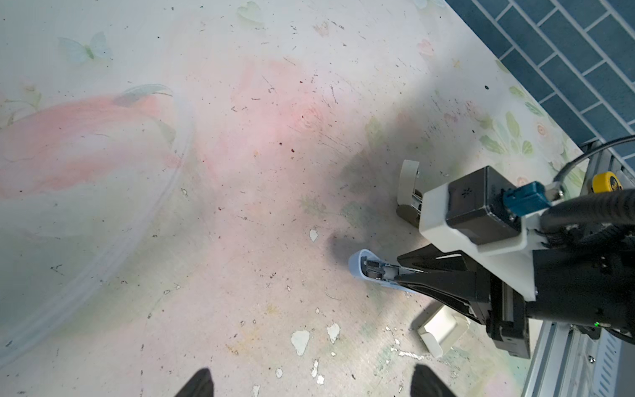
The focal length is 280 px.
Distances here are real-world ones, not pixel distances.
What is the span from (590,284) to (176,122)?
1.176 feet

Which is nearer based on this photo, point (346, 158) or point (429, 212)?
point (429, 212)

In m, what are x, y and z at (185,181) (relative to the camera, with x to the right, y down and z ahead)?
(-0.131, -0.014, 0.279)

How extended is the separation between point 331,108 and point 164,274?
0.266 meters

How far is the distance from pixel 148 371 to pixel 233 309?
7.6 cm

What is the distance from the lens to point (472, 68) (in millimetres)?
534

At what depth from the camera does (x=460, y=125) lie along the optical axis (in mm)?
465

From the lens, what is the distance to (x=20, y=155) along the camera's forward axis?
237 mm

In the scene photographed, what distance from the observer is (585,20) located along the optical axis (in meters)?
0.530

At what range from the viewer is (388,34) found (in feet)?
1.571

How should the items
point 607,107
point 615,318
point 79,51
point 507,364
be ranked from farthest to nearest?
point 607,107, point 507,364, point 79,51, point 615,318

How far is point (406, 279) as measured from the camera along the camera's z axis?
0.246m

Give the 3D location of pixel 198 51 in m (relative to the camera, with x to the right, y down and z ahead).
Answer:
(-0.140, -0.159, 0.337)

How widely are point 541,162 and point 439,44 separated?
0.264 m

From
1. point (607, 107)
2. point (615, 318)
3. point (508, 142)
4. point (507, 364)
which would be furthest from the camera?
point (607, 107)

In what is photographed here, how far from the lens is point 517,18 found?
58.5 cm

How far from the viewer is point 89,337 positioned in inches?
8.26

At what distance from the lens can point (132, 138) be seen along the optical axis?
275 millimetres

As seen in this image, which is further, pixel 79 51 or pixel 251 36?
pixel 251 36

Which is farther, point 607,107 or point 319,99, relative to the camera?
point 607,107

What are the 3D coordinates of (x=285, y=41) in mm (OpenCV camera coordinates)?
(-43, -195, 391)

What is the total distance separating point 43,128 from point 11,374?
0.612ft

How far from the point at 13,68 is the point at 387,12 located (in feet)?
1.627
